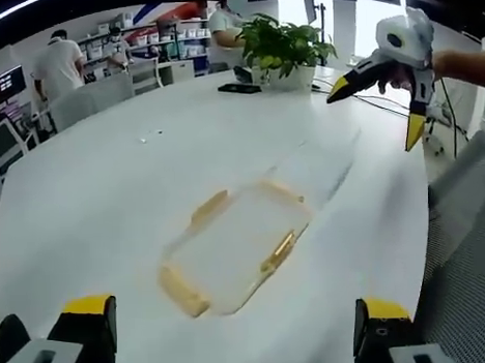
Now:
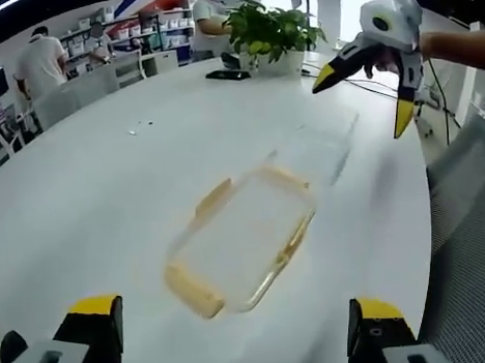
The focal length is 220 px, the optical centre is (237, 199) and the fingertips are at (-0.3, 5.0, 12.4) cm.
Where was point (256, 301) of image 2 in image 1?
[240, 305]
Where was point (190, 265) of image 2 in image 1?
[184, 267]
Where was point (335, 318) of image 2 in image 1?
[315, 325]
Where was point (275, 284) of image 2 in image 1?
[259, 291]
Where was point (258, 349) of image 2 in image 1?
[241, 351]
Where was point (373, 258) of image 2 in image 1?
[362, 271]
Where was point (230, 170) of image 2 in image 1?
[228, 181]
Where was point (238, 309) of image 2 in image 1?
[223, 312]
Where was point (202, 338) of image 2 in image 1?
[186, 336]
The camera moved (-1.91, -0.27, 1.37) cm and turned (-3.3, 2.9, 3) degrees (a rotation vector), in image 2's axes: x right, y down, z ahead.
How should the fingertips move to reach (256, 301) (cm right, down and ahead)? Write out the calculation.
In image 1: (240, 305)
Lens distortion: small
With the camera's turn undone = (240, 305) rotated by (3.3, -2.9, -3) degrees = (234, 290)
Shift in x = 234 - 256 = -22 px
Pixels from centre = 234 - 237 = -3 px
Depth = (focal length * move right - pixels from centre * move ahead) / shift = (220 * (-1.91) - (-3) * 1.37) / (-22) = (-420.2 - (-4.11)) / (-22) = -416.09 / (-22) = 18.9 cm
Right of the camera ~ 1.7 cm
Down from the camera ~ 9.6 cm
Offset = (right, down, depth) - fingertips = (1.7, 9.6, 18.9) - (-0.3, 5.0, 12.4) = (2.0, 4.6, 6.5) cm
If I closed now, would that point be between the fingertips? no
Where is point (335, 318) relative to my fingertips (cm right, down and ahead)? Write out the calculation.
In image 1: (315, 325)
Lens distortion: too large to triangulate
Depth by eye ~ 16.5 cm
Right of the camera ~ 8.9 cm
Down from the camera ~ 10.9 cm
Offset = (right, down, depth) - fingertips = (8.9, 10.9, 16.5) - (-0.3, 5.0, 12.4) = (9.2, 5.9, 4.1) cm
If I closed now, would that point be between the fingertips? no
